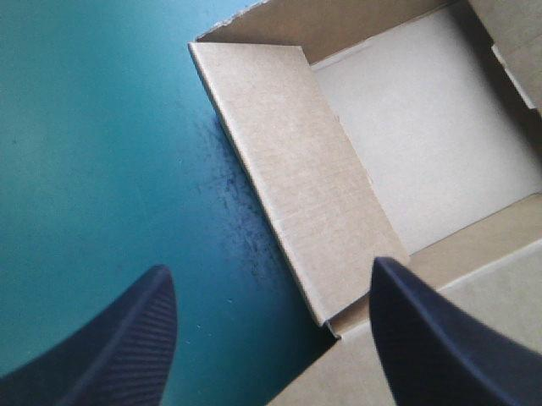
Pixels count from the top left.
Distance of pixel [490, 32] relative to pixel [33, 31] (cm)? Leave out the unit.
38.3
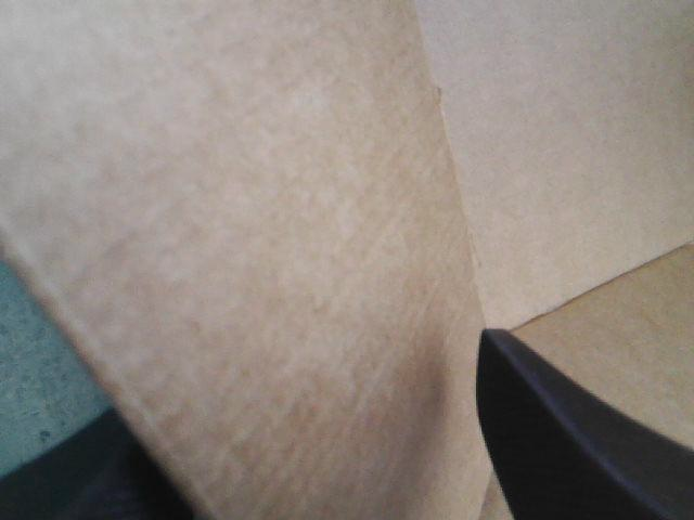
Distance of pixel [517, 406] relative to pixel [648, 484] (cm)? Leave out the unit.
3.3
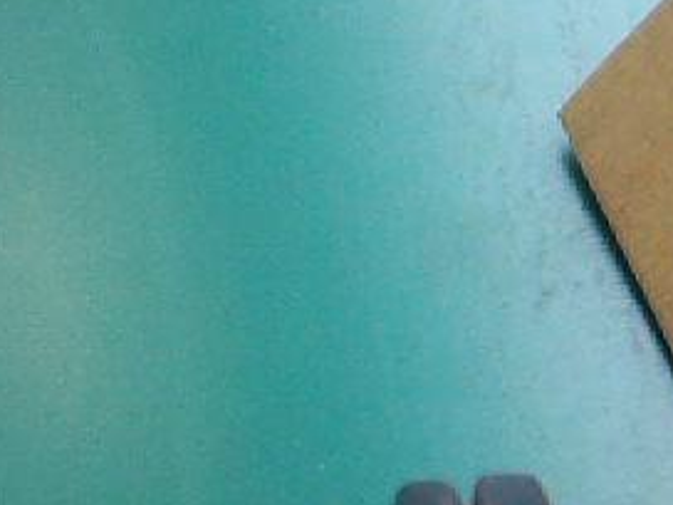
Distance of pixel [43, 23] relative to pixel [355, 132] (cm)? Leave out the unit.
12.3
